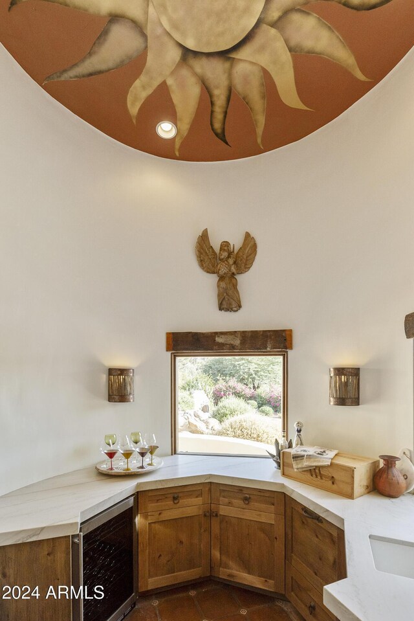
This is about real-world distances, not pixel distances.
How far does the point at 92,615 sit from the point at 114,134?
331cm

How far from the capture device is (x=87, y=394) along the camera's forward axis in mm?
2799

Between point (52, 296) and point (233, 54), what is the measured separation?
2.06 metres

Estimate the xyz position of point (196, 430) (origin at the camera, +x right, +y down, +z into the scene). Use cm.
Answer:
(-9, 105, 318)

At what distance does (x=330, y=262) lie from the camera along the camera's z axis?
2850 millimetres

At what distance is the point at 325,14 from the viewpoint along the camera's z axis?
211 cm

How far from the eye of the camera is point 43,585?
1799mm

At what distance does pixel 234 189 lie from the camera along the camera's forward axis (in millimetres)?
3242

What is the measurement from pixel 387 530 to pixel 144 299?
2274 millimetres

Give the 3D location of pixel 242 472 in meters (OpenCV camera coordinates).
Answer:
(0.26, 1.17, 2.62)

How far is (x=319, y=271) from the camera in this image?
9.53ft

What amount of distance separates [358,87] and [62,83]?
210 centimetres

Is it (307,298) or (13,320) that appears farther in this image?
(307,298)

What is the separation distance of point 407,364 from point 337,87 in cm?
199

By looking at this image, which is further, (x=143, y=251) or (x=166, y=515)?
(x=143, y=251)

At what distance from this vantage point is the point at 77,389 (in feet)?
8.99

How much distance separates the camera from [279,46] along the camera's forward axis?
2.33 metres

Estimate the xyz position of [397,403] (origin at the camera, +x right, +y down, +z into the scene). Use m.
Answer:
(1.26, 0.61, 2.40)

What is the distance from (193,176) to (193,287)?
1.01m

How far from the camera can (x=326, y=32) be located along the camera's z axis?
2.22 metres

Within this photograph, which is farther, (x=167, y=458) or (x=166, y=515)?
(x=167, y=458)
